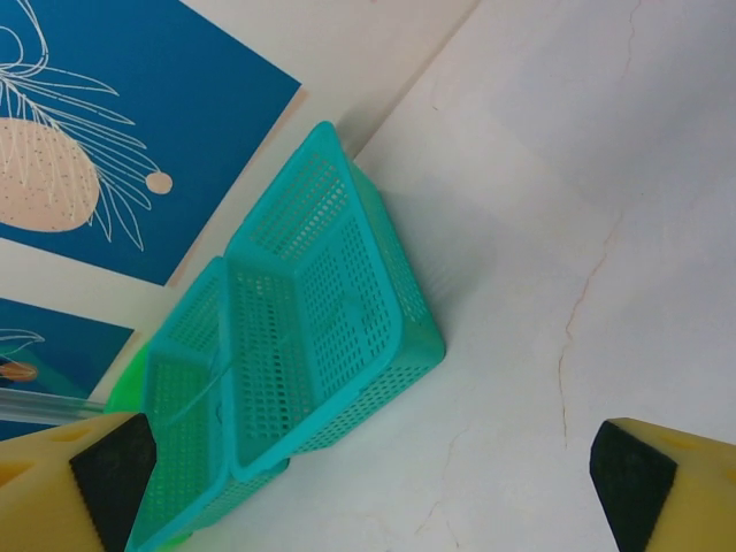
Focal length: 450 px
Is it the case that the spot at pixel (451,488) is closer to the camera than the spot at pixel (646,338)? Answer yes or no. no
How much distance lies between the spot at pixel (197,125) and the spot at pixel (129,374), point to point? My estimate is 54.2 centimetres.
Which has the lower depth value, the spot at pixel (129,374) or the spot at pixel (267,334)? That would be the spot at pixel (267,334).
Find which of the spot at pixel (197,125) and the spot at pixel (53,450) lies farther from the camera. The spot at pixel (197,125) is deeper.
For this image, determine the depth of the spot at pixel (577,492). Roughly 30.6 centimetres.
